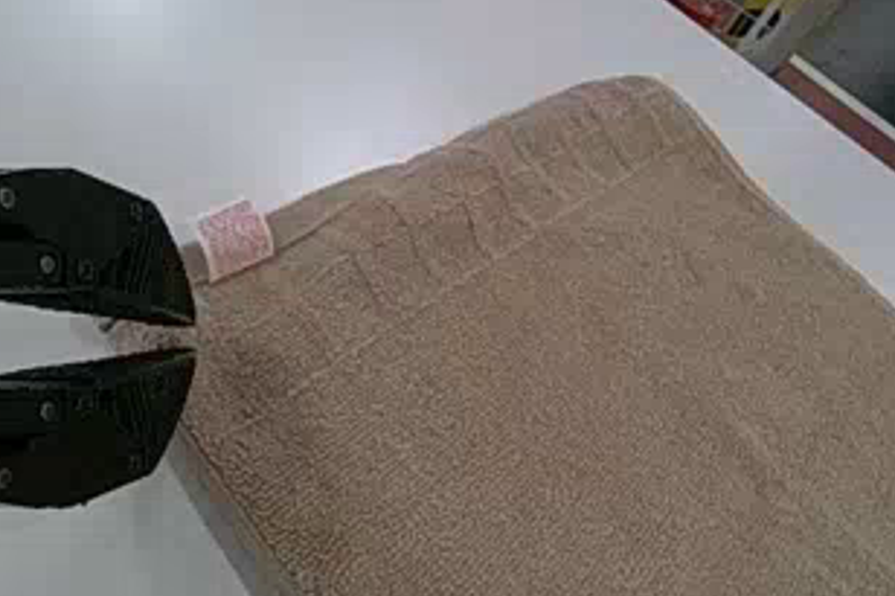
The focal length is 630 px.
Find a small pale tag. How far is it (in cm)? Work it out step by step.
Location: (233, 231)
Endpoints: (204, 250), (266, 225)
Span in pixels = sqrt((266 - 204)^2 + (250 - 225)^2) = 67 px
Physical span ≈ 2.7 cm
Depth = focal length * physical span / span in pixels = 630 * 2.7 / 67 = 25.4 cm
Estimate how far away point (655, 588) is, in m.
0.213
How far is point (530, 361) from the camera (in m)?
0.254
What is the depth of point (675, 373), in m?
0.270
